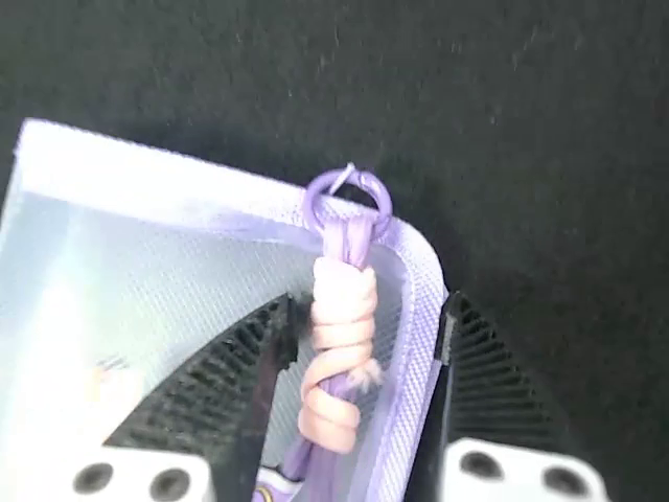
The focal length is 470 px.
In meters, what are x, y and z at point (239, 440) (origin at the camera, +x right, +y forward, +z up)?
(-0.016, 0.089, -0.036)

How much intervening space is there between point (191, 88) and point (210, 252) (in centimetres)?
5.4

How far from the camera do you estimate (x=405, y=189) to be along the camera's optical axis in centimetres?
14.4

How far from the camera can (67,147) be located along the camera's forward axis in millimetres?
131

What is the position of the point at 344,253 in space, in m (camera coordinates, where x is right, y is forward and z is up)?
(0.004, 0.124, -0.002)

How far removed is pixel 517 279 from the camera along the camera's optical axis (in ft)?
0.461

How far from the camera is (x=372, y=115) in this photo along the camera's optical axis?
0.145 metres

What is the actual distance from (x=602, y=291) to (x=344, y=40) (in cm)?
10.8

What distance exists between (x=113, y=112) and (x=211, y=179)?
48mm

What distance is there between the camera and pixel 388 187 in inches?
5.68

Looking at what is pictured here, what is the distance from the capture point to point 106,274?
0.456 feet

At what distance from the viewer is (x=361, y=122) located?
146 millimetres

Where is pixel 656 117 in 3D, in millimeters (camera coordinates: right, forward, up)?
(96, 139, 38)

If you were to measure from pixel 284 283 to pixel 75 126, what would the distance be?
0.283ft

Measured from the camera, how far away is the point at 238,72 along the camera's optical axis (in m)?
0.149

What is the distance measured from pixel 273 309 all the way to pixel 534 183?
0.085m

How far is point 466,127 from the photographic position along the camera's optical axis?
143 mm

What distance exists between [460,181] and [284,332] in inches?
2.74
